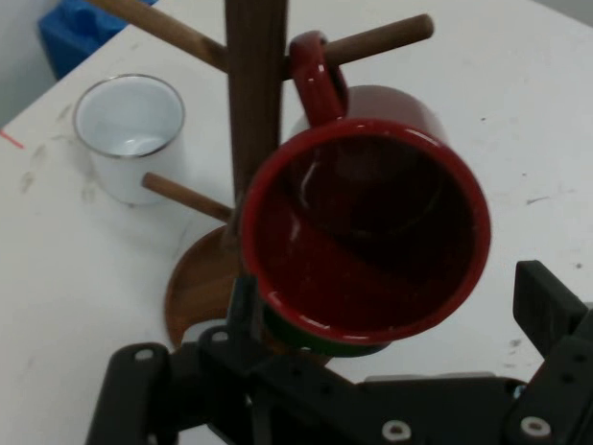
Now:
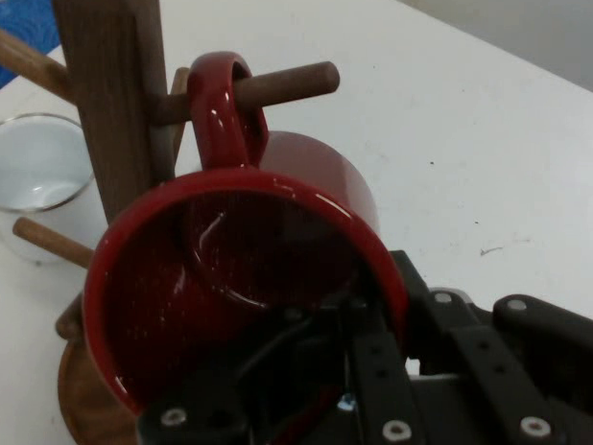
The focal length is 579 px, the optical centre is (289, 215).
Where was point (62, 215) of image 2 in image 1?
[157, 161]
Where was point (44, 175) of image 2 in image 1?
[135, 129]
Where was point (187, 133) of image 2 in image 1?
hidden
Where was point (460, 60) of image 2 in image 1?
[512, 22]
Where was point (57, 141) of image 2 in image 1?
[148, 98]
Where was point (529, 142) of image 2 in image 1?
[578, 100]
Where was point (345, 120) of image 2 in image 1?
[401, 80]
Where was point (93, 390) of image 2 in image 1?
[185, 309]
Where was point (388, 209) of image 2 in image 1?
hidden
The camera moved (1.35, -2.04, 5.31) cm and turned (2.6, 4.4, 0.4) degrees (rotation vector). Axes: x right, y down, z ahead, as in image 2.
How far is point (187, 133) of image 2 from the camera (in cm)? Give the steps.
Match in image 1: hidden, so can't triangulate
Estimated depth ~ 52.0 cm
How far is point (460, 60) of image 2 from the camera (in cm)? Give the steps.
Match in image 1: (512, 22)
Lens distortion: small
Corrected for the turn = (512, 22) rotated by (-2.6, -4.4, -0.4) degrees = (458, 54)
Parallax in y = 54 - 60 = -6 px, too small to triangulate
Estimated depth ~ 62.5 cm
